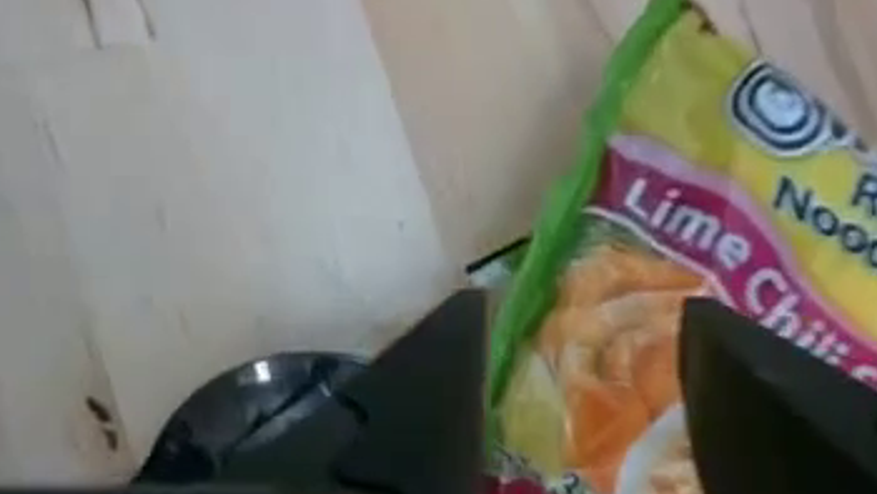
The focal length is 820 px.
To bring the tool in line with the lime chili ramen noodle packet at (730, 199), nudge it right.
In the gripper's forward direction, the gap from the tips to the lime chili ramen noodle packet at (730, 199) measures 5.9 cm.
